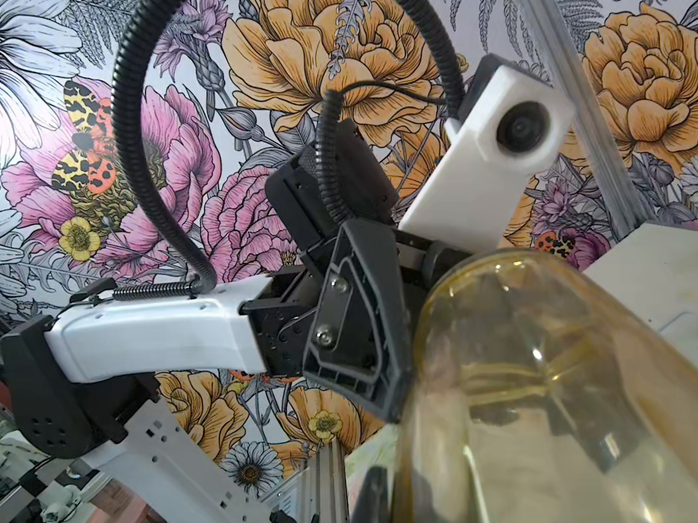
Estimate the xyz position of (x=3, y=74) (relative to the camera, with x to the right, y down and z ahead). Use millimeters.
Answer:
(-488, -253, 643)

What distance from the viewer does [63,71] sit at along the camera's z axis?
64.6 cm

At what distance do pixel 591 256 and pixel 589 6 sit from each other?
0.430m

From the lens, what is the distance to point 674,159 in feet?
1.913

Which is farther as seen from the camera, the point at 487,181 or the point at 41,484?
the point at 41,484

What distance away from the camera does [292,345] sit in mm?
277

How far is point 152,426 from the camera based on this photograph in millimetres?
409

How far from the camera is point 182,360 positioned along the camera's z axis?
32.5 cm

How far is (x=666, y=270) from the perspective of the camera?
0.557 metres

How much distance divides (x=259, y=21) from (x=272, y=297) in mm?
513

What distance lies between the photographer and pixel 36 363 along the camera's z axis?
1.137 ft

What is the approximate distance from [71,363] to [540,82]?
0.392 meters

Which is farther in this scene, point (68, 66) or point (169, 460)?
point (68, 66)

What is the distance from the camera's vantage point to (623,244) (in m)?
0.672

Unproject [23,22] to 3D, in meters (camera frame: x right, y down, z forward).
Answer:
(-0.453, -0.319, 0.631)

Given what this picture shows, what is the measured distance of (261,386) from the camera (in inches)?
30.11

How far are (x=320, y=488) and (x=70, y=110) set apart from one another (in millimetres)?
693

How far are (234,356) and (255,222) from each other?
1.413 feet

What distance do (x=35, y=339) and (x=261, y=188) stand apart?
1.310 feet

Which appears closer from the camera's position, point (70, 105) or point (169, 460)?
point (169, 460)

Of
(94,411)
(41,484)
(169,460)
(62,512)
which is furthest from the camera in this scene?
(62,512)

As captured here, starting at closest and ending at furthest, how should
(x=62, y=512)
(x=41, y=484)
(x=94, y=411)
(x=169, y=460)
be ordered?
(x=94, y=411)
(x=169, y=460)
(x=41, y=484)
(x=62, y=512)

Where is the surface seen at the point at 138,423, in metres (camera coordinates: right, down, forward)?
(-0.192, 0.142, 0.400)
